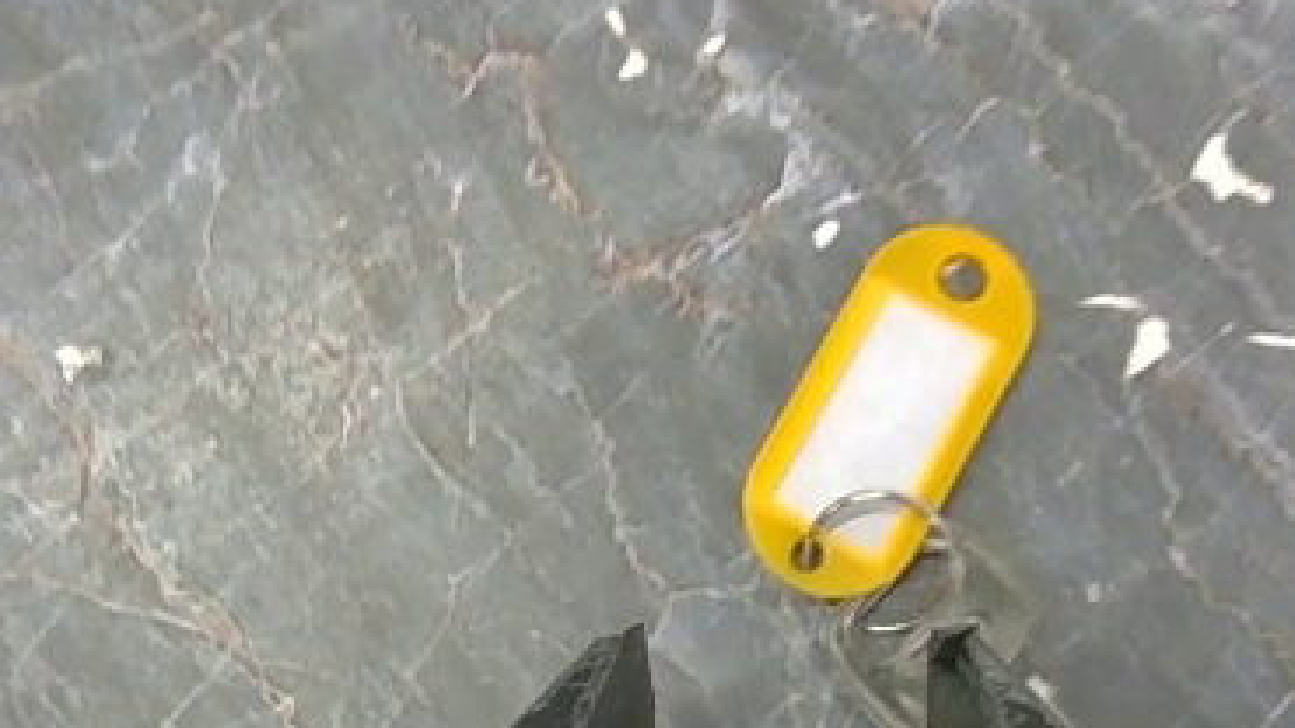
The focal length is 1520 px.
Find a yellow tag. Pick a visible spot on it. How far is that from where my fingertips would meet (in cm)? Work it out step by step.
Where the fingertips would meet: pixel (788, 665), depth ≈ 15.0 cm
Yellow tag: pixel (918, 351), depth ≈ 18.3 cm
Forward = object depth - fingertip depth = 18.3 - 15.0 = 3.3 cm
Right of the fingertips ≈ 1.5 cm
Down from the fingertips ≈ -3.4 cm
Total distance = √(forward² + right² + down²) = √(3.3² + 1.5² + (-3.4)²) = 5.0 cm
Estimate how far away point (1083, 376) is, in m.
0.187
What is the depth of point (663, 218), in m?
0.184
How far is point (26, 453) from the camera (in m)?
0.173
